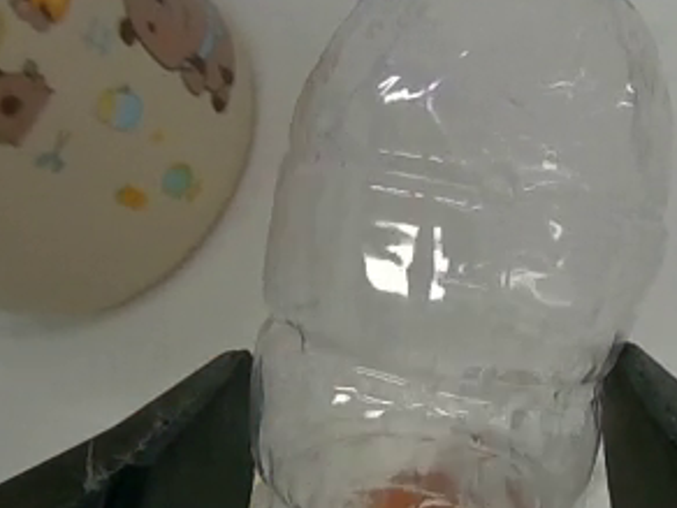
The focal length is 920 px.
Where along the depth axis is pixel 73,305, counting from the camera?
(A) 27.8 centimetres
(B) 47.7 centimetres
(B)

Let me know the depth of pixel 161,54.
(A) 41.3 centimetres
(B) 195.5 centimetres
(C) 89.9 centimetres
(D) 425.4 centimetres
(A)

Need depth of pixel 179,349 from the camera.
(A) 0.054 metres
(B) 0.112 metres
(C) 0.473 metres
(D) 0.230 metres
(C)

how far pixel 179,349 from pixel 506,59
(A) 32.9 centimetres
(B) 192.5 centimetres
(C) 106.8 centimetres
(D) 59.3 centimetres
(A)

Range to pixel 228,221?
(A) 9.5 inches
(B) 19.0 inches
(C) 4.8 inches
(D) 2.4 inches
(B)

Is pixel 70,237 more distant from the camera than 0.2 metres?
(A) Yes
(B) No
(A)

